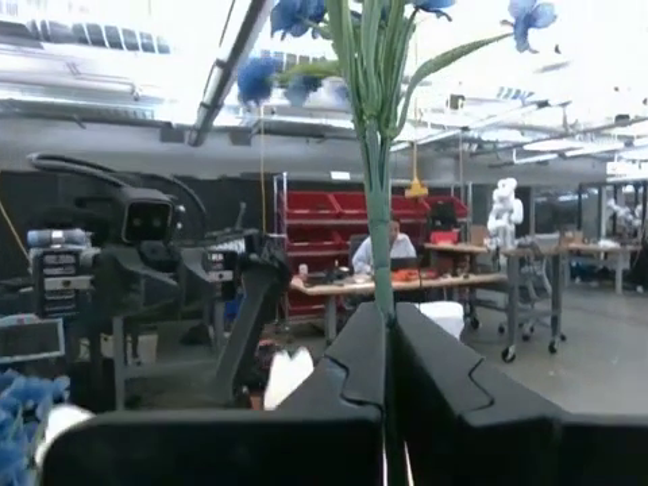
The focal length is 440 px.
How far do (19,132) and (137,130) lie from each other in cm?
112.1

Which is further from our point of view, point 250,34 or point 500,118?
point 500,118

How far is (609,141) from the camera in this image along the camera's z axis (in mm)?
5217

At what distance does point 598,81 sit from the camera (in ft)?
15.75

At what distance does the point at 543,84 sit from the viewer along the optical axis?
4.87m

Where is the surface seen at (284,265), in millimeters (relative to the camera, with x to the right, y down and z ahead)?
(-66, 38, 746)

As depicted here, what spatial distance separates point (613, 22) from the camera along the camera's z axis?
3777 mm

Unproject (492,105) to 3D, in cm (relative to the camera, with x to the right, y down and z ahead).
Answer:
(203.9, -166.1, 517.2)

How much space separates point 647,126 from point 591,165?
72.9 centimetres

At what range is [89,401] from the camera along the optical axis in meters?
2.57

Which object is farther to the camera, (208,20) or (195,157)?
(195,157)

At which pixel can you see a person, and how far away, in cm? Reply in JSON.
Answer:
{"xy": [402, 246], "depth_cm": 383.9}

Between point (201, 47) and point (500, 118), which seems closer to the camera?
point (201, 47)

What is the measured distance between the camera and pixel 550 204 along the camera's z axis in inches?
209.93

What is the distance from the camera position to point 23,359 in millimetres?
2248

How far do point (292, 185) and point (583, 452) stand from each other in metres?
4.68

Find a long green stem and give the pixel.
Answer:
[381, 201]

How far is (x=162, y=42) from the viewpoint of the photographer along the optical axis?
11.963 ft

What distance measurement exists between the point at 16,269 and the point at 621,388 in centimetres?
504.6
